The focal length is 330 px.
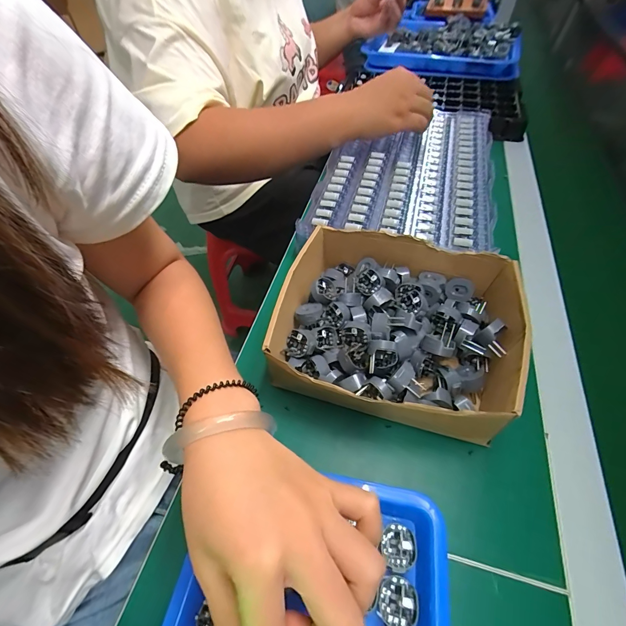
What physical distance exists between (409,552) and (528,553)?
3.60 inches

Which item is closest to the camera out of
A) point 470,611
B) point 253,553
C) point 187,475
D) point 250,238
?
point 253,553

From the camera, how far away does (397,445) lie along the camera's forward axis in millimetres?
294

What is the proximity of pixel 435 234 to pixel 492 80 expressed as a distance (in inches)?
20.41

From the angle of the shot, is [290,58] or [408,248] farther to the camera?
[290,58]

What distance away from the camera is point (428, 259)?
36.1 centimetres

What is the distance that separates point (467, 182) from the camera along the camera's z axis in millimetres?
453

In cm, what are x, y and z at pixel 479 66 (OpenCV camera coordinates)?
(33.2, -49.2, 65.6)

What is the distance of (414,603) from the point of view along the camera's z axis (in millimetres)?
217

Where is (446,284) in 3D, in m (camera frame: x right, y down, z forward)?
(0.143, -0.030, 0.354)

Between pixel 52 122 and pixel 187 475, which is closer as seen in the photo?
pixel 52 122

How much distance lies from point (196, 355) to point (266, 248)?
21.70 inches

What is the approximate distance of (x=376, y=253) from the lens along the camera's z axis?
37.7cm

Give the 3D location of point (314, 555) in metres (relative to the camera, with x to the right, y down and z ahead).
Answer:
(0.001, 0.110, 0.148)

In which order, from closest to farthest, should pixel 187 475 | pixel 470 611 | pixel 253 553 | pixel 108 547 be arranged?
pixel 253 553 → pixel 187 475 → pixel 470 611 → pixel 108 547

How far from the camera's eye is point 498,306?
0.35 m

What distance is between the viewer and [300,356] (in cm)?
31.6

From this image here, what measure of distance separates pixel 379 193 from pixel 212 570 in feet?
1.41

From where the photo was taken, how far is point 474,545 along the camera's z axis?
24.6 cm

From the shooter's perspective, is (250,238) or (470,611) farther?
(250,238)

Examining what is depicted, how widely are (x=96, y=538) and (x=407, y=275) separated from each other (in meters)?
0.36

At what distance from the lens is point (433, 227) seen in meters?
0.40
